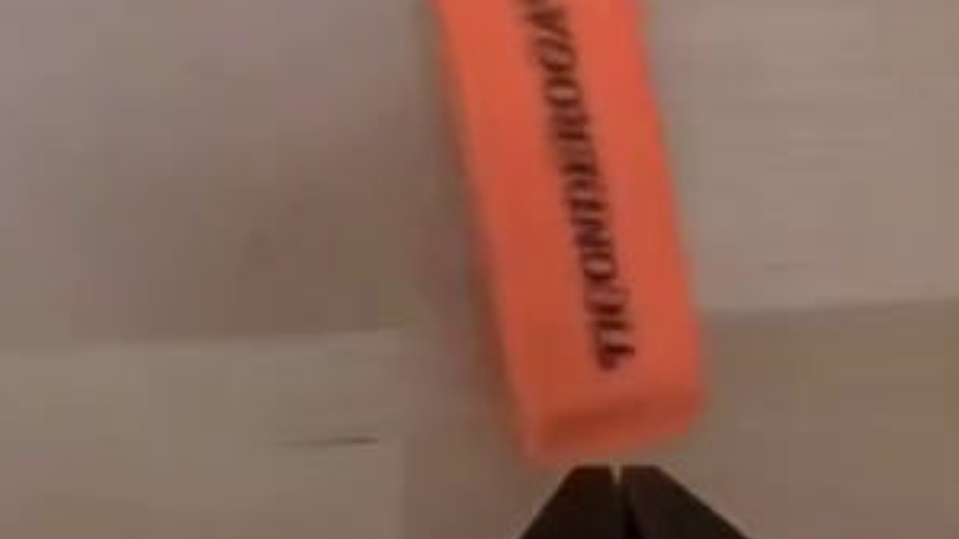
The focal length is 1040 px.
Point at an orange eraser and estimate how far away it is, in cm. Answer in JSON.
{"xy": [566, 187], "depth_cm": 11.3}
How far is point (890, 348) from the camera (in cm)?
13.3
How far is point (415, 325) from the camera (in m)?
0.118
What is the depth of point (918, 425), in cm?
13.5
